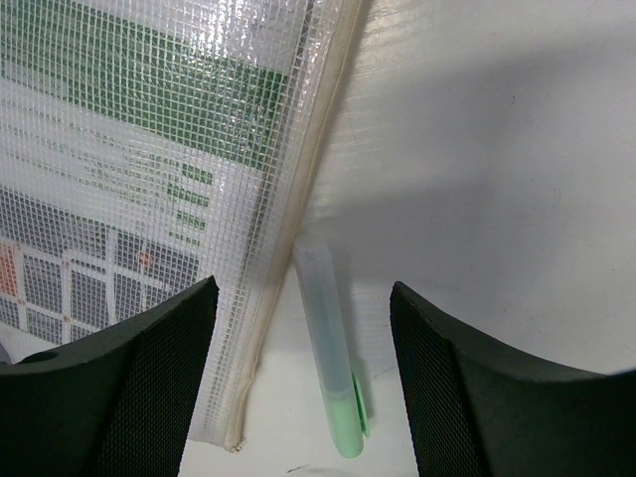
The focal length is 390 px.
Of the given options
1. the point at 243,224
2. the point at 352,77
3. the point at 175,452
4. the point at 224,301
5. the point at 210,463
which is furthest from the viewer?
the point at 210,463

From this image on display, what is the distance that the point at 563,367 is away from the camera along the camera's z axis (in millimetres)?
74

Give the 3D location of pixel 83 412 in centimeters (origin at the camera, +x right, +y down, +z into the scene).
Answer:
(-4.0, 3.0, 6.7)

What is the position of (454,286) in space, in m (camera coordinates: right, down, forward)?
(0.061, 0.020, 0.171)

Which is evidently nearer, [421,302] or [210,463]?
[421,302]

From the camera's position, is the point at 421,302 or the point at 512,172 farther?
the point at 512,172

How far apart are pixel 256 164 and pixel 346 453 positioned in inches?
5.85

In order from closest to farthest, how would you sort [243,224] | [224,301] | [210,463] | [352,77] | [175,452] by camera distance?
[175,452]
[352,77]
[243,224]
[224,301]
[210,463]

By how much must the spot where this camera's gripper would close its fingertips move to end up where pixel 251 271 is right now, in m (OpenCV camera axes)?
(-0.023, -0.004, 0.026)

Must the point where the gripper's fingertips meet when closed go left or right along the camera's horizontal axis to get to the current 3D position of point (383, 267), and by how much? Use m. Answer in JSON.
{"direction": "right", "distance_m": 0.036}

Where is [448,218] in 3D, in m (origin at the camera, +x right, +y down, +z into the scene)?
(0.054, -0.009, 0.160)

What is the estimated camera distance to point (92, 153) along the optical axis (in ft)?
0.547

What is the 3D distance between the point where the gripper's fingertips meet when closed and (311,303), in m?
0.024

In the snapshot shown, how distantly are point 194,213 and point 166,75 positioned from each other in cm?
5.6

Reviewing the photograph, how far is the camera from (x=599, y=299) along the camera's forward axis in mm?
162

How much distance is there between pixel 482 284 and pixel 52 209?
20.1 centimetres

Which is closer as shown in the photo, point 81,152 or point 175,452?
point 175,452

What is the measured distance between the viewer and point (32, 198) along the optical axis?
0.183m

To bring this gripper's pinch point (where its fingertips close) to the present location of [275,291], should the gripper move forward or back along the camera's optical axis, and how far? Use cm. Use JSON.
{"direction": "forward", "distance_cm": 3.4}

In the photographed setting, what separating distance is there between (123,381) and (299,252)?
93 millimetres

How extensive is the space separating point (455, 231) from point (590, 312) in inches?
2.71

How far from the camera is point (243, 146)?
15.3cm

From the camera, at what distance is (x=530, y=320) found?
0.171m

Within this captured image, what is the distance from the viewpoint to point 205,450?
0.247 m

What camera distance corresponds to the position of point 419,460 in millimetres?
107

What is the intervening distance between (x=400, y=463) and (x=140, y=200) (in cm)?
19.8

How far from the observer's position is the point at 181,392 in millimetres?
114
